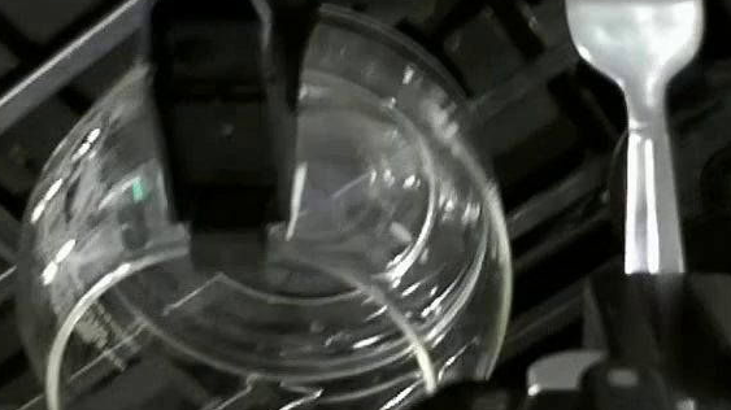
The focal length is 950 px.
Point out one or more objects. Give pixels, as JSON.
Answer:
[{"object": "carafe", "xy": [357, 271]}]

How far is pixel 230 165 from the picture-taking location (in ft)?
0.73

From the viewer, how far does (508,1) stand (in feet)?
1.24

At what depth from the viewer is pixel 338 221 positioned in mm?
288

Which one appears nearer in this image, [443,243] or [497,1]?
[443,243]

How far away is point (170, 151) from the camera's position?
0.22 m

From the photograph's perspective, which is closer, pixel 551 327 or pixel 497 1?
pixel 497 1

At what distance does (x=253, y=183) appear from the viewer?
0.23m

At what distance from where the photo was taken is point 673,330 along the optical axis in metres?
0.16

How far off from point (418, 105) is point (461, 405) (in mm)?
190

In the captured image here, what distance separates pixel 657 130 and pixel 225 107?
95 millimetres

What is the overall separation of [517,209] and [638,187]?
0.828ft

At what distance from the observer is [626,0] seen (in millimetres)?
178

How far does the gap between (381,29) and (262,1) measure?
0.16 metres

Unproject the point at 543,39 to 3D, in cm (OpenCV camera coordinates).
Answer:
(7.3, -6.8, 38.5)

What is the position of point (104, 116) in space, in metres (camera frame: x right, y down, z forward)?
(-0.080, -0.028, 0.313)

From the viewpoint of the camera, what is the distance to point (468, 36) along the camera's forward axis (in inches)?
15.23

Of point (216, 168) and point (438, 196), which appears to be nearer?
point (216, 168)
